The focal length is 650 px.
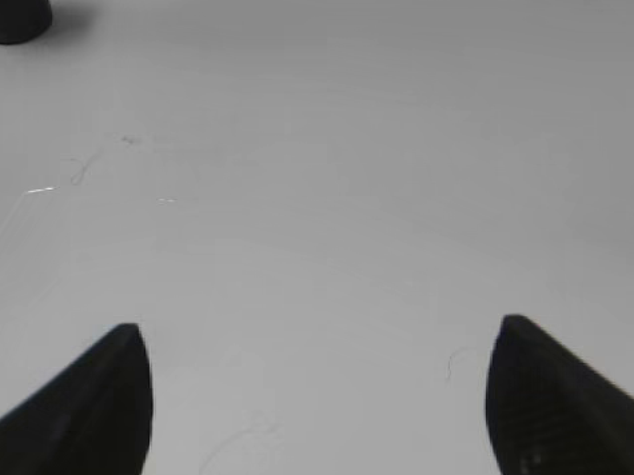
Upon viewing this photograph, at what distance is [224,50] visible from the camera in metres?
0.502

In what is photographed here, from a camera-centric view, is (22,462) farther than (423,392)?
No

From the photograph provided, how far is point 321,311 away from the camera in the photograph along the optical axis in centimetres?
36.6

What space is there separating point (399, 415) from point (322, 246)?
0.112 m

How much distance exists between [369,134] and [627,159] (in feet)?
0.568

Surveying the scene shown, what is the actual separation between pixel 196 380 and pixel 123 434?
0.241 m

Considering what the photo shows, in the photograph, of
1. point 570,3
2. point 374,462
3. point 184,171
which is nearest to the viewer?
point 374,462

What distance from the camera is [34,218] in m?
0.403

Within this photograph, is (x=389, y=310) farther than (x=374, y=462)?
Yes

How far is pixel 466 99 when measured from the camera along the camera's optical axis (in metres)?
0.470

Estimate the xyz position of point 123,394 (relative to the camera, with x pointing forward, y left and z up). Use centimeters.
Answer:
(10.5, 3.1, -2.5)

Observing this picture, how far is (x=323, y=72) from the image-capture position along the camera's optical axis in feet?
1.599

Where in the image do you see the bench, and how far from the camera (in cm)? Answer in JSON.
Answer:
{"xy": [341, 167], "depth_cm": 43.1}

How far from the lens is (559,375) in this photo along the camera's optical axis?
9.5 centimetres

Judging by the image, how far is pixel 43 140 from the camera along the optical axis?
0.443 m

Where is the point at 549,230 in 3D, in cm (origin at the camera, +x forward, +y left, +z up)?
(40.0, -14.2, 0.5)

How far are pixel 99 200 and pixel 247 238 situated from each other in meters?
0.098

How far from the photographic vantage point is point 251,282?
1.236ft
